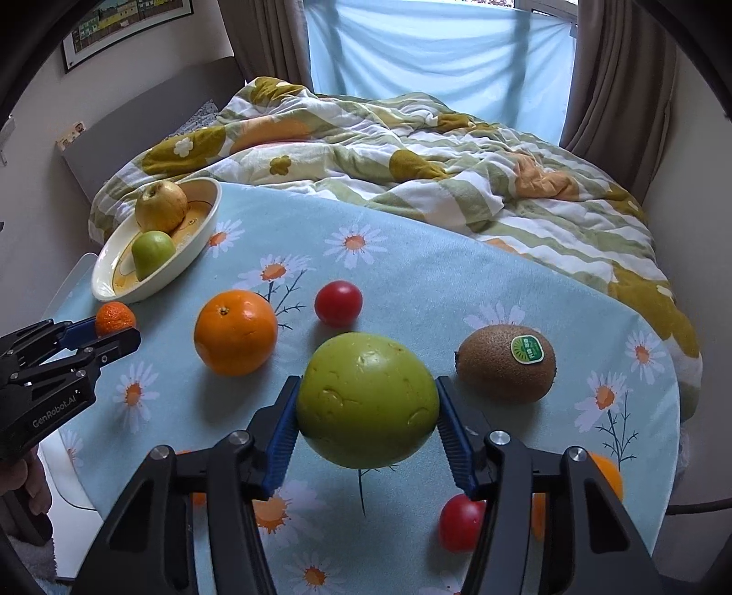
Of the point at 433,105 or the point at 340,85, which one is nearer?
the point at 433,105

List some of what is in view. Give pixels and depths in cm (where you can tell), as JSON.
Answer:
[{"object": "kiwi", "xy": [505, 364], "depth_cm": 14.0}, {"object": "large green apple", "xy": [367, 405], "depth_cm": 8.5}, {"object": "red plum", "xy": [338, 303], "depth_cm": 18.2}, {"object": "rumpled quilt", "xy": [411, 151]}, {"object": "table", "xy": [411, 275], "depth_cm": 22.0}]

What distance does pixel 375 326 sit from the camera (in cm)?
19.7

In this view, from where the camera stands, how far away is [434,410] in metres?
0.096

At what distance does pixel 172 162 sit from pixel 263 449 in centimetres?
105.3

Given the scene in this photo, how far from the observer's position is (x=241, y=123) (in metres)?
0.702

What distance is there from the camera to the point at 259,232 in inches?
10.46

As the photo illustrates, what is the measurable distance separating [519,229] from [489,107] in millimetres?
949

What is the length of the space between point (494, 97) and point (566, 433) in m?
1.411

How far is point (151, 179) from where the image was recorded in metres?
0.674

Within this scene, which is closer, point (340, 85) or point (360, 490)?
point (360, 490)

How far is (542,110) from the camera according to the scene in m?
0.851

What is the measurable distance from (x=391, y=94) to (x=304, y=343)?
4.857ft

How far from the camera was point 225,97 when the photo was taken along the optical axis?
106.5 centimetres

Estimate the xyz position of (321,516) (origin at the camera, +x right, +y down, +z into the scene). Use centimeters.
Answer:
(-2.6, 11.7, 12.9)

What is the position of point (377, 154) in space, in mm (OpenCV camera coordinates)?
(27, -387, 613)

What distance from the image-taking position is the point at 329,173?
640 mm

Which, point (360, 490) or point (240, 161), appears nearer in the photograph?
point (360, 490)
